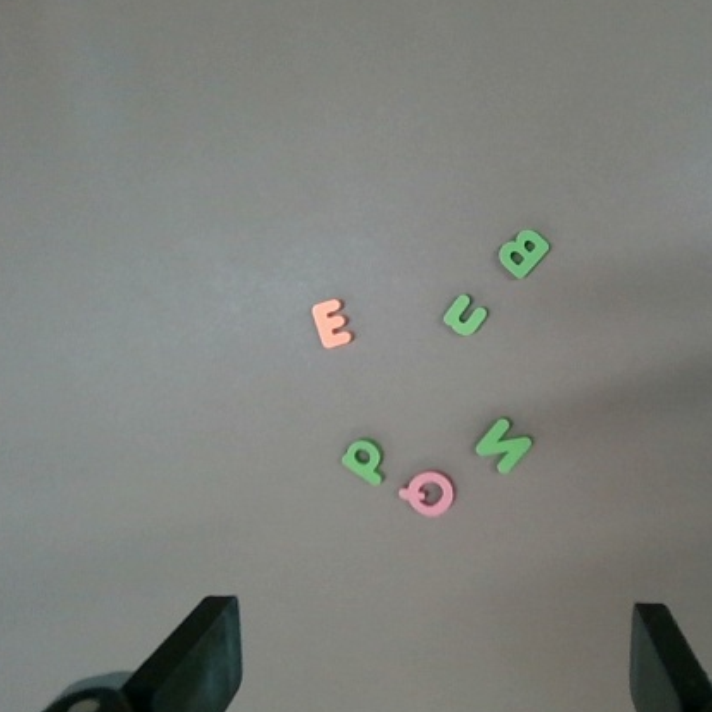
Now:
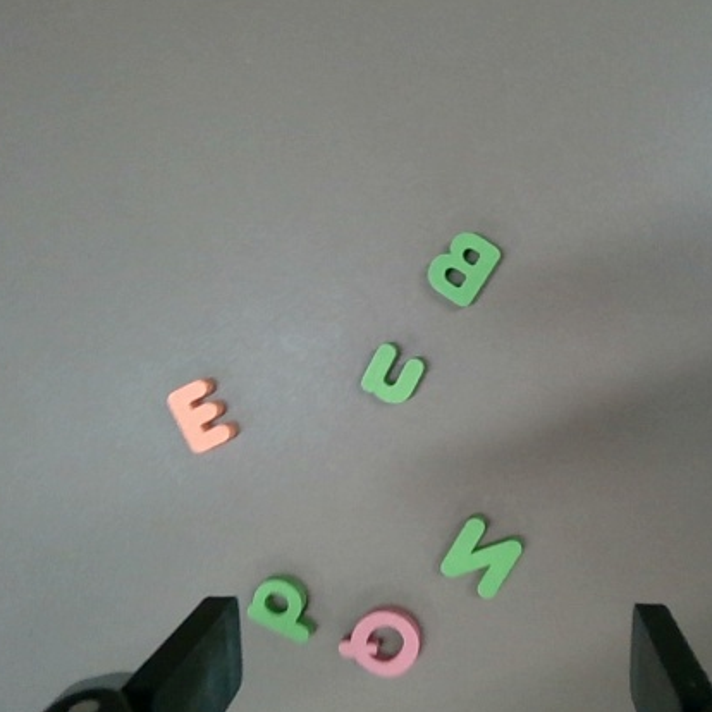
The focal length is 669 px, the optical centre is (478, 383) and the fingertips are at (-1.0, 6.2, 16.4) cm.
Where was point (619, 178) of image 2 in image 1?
[638, 210]
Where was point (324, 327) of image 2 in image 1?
[423, 277]
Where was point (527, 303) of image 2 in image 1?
[563, 284]
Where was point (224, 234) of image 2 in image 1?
[365, 204]
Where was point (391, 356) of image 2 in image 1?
[465, 303]
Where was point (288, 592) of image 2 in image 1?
[371, 450]
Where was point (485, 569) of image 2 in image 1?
[505, 454]
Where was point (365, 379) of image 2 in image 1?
[446, 316]
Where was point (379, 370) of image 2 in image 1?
[456, 311]
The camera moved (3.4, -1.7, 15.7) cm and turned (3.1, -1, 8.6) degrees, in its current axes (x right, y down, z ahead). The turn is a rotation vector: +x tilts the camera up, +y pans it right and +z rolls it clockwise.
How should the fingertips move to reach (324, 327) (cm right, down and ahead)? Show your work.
Match in image 1: (423, 277)
Lens distortion: small
With the camera's turn undone = (423, 277) rotated by (-3.1, 1, -8.6) degrees = (423, 322)
Shift in x = 423 − 324 = 99 px
Pixels from centre = 423 − 478 = -55 px
Depth = (focal length × move right − pixels from centre × move ahead) ÷ shift = (669 × 3.4 − (-55) × 15.7) ÷ 99 = (2274.6 − (-863.5)) ÷ 99 = 3138.1 ÷ 99 = 31.7 cm
Right of the camera = (x − centre x) × depth ÷ focal length = (324 − 478) × 31.7 ÷ 669 = -7.3 cm
Down from the camera = (y − centre y) × depth ÷ focal length = (327 − 383) × 31.7 ÷ 669 = -2.7 cm
Offset = (right, down, depth) − fingertips = (-7.3, -2.7, 31.7) − (-1.0, 6.2, 16.4) = (-6.3, -8.9, 15.3) cm
Is that point where the fingertips would close? no
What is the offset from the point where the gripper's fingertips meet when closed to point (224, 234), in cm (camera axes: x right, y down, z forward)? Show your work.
Match in image 1: (365, 204)
Lens distortion: small
With the camera's turn undone = (365, 204) rotated by (-3.1, 1, -8.6) degrees = (356, 260)
Shift in x = 356 − 224 = 132 px
Pixels from centre = 356 − 478 = -122 px
Depth = (focal length × move right − pixels from centre × move ahead) ÷ shift = (669 × 3.4 − (-122) × 15.7) ÷ 132 = (2274.6 − (-1915.4)) ÷ 132 = 4190 ÷ 132 = 31.7 cm
Right of the camera = (x − centre x) × depth ÷ focal length = (224 − 478) × 31.7 ÷ 669 = -12.0 cm
Down from the camera = (y − centre y) × depth ÷ focal length = (234 − 383) × 31.7 ÷ 669 = -7.1 cm
Offset = (right, down, depth) − fingertips = (-12.0, -7.1, 31.7) − (-1.0, 6.2, 16.4) = (-11.0, -13.3, 15.3) cm
Is that point where the fingertips would close? no
